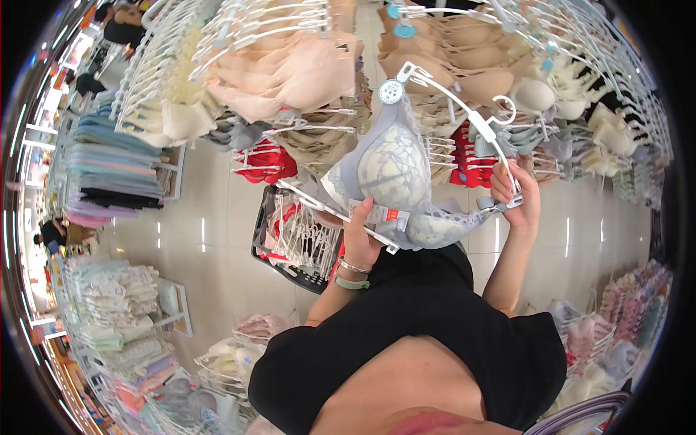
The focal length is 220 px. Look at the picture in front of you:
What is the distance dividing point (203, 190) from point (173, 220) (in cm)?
50.4

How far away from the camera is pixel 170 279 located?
1.68 m

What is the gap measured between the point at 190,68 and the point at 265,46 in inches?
8.61

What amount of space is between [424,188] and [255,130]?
0.71m

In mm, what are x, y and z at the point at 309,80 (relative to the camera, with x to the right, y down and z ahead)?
(-49, -234, 332)

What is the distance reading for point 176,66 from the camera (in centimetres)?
33.8

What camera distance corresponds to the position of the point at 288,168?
107.1 centimetres

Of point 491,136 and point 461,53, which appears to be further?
point 461,53

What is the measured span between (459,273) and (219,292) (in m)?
1.78

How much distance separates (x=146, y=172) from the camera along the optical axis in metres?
1.11

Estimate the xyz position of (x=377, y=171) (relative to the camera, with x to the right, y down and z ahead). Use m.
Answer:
(0.051, -0.057, 0.280)

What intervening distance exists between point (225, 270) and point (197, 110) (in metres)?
1.48

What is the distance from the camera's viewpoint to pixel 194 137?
542mm

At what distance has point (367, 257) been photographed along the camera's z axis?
343mm

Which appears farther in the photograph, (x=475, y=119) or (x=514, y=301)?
(x=514, y=301)

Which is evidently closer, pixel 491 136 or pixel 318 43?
pixel 491 136

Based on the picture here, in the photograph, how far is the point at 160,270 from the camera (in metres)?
1.77

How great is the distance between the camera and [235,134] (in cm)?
72.3

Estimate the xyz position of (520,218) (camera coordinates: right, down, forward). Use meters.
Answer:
(0.283, 0.005, 0.261)

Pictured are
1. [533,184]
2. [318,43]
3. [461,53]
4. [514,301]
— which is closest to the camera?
[533,184]

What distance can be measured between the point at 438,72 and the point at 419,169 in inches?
9.77

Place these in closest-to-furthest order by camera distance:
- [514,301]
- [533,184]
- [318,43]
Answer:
[533,184], [318,43], [514,301]

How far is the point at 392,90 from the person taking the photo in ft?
0.88
